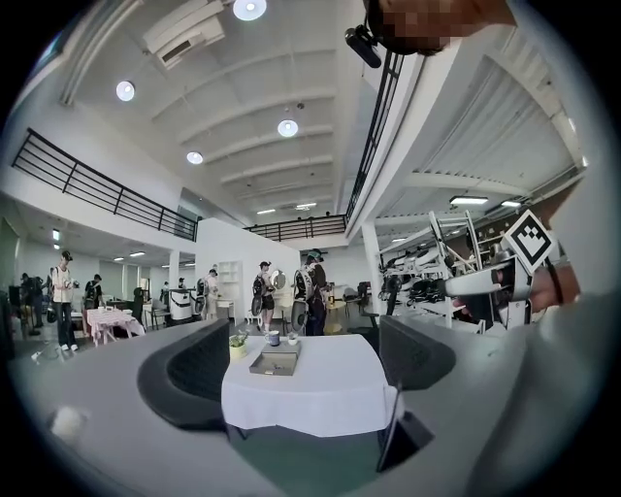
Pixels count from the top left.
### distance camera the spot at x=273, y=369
60.8 cm.

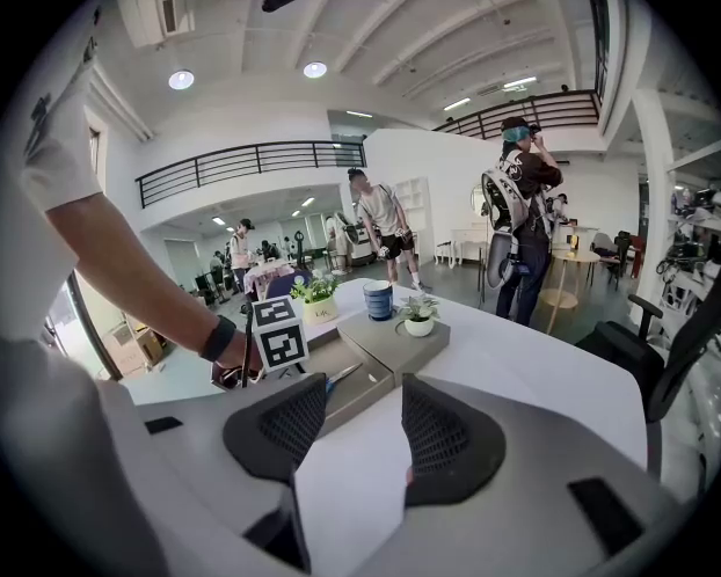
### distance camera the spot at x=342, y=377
35.0 cm.

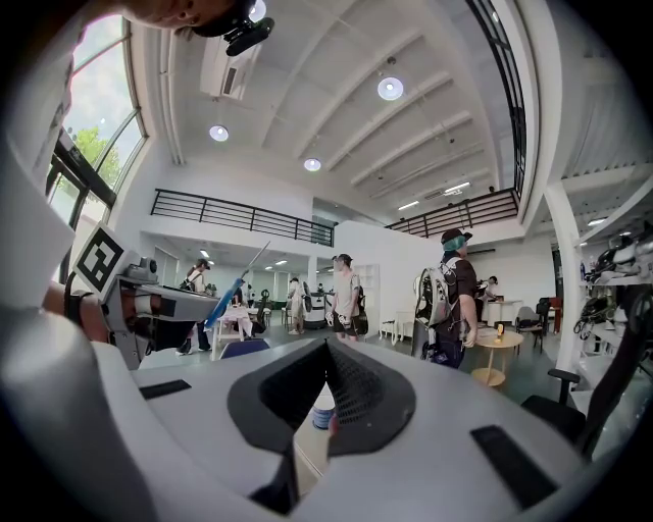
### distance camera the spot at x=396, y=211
845.7 cm.

